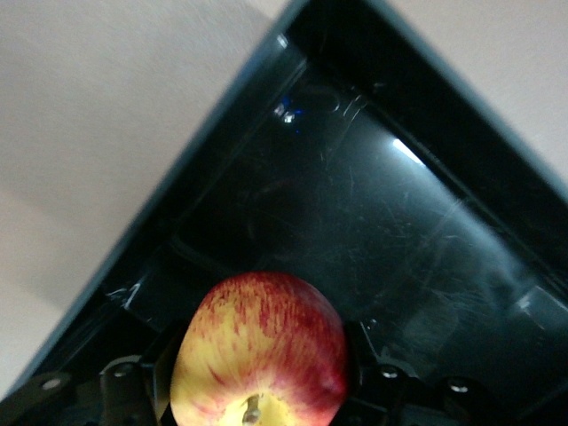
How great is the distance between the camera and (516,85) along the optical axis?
19.2cm

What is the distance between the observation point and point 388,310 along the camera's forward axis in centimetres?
24.2

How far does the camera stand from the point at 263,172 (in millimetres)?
215

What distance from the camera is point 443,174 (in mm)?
210

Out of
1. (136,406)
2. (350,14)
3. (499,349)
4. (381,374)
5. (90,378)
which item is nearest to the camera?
(136,406)

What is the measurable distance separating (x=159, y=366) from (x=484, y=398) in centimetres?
10.7

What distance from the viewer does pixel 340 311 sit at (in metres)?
0.244

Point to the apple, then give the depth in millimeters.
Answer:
(260, 351), 115 millimeters

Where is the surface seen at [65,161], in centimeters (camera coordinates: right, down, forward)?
(-14.3, -3.6, 22.0)

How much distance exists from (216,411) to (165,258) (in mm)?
142

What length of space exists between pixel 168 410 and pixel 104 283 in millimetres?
104

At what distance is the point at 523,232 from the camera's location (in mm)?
215

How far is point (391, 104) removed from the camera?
190mm

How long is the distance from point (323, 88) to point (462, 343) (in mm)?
204

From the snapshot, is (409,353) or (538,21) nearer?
(538,21)

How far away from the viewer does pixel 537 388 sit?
10.17 inches

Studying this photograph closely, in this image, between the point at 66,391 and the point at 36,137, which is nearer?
the point at 66,391

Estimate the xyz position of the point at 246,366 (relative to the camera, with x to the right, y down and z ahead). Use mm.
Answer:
(-13, 50, 114)
